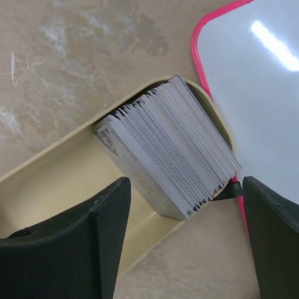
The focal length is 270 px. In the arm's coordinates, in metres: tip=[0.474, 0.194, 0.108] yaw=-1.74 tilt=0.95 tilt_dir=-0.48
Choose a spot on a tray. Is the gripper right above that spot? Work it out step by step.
Tray: at (26, 187)
Spot straight below the gripper: (165, 175)
Error right in the picture: about -0.091 m
Error up in the picture: about -0.010 m
Picture right, in the arm's axes = (cos(yaw), sin(yaw)) = (cos(-1.74), sin(-1.74)) = (-0.168, -0.986)
Picture up, in the arm's axes = (-sin(yaw), cos(yaw)) = (0.986, -0.168)
Move = error right * picture right + error up * picture up = -0.091 * (-0.168, -0.986) + (-0.010) * (0.986, -0.168) = (0.005, 0.091) m
Goal = tip + move = (0.474, 0.194) + (0.005, 0.091) = (0.479, 0.285) m
Length of the move = sqrt(0.005^2 + 0.091^2) = 0.091 m
Lined up (within 0.02 m)? 0.091 >= 0.02, so no
